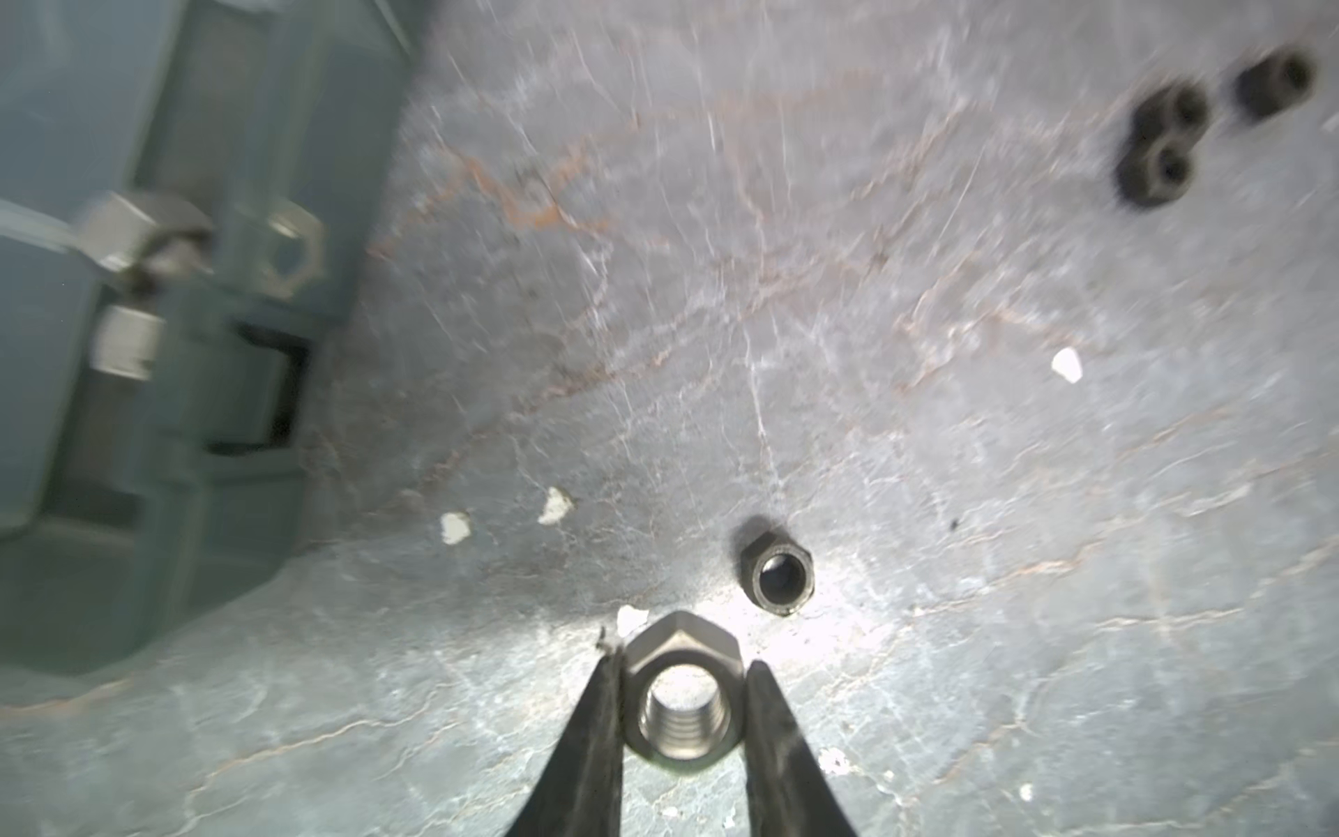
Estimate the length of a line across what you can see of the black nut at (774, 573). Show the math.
Real span ≈ 2.4 cm
Edges: (743, 551), (809, 597)
Apparent span = sqrt((809 - 743)^2 + (597 - 551)^2) = 80 px
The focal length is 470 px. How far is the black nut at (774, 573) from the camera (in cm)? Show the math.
Distance from the camera = focal length * real span / apparent span = 470 * 2.4 / 80 = 14.1 cm
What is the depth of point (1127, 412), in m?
0.178
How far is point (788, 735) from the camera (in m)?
0.071
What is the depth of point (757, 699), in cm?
7.9
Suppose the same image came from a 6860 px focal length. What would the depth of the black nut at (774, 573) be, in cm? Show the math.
Distance from the camera = focal length * real span / apparent span = 6860 * 2.4 / 80 = 205.8 cm
